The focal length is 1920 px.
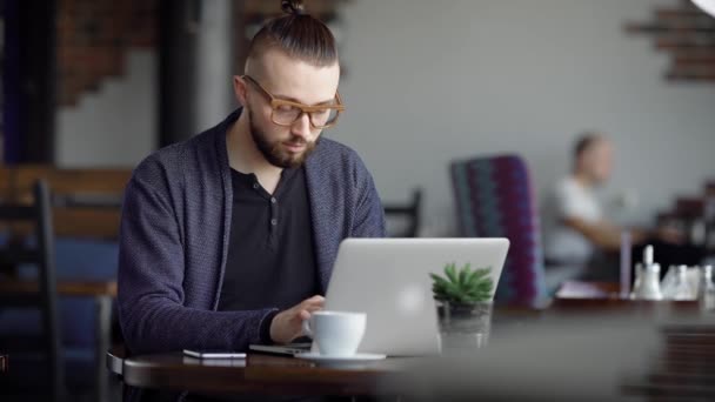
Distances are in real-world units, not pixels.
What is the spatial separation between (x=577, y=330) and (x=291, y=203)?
211 centimetres

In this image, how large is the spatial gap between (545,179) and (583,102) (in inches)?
22.9

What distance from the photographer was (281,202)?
3330 millimetres

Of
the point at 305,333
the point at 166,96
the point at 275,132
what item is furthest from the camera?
the point at 166,96

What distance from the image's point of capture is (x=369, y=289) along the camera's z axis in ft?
8.06

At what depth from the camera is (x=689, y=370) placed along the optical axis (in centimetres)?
164

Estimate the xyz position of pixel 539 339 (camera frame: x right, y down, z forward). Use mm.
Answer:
(109, 83, 1150)

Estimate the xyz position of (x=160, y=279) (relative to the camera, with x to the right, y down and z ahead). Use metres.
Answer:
(-0.31, 0.12, 2.98)

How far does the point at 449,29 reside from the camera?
41.6 ft

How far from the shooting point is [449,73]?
1266cm

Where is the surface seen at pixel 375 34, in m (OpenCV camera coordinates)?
(0.12, -1.11, 12.79)

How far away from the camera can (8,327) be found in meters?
7.02

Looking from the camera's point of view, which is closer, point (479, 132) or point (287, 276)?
point (287, 276)

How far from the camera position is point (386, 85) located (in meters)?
12.8

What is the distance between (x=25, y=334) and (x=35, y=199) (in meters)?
1.01

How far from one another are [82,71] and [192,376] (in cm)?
1166

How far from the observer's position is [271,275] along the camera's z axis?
10.7ft

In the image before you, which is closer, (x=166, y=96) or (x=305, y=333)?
(x=305, y=333)

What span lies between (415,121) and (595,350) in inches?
459

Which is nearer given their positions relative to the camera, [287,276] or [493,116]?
[287,276]

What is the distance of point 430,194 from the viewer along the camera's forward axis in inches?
499

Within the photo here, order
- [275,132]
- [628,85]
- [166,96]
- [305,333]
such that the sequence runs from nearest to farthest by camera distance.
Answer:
1. [305,333]
2. [275,132]
3. [166,96]
4. [628,85]

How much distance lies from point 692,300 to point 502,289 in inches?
91.8
